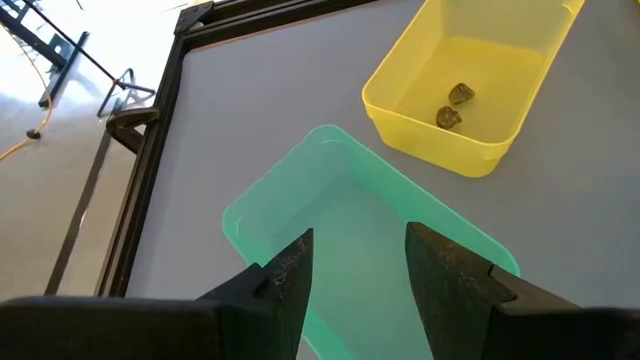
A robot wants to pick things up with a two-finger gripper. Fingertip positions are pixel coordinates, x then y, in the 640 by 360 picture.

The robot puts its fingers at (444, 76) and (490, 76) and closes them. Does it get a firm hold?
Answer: No

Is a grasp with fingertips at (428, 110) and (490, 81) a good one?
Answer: No

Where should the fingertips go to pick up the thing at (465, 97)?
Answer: [[451, 84], [469, 109]]

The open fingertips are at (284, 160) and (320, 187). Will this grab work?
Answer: Yes

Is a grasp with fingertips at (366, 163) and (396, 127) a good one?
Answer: No

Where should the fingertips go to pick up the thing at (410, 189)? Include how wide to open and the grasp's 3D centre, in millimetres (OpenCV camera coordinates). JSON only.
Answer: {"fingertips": [[353, 187], [386, 150]], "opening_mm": 45, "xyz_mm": [40, -13, 279]}

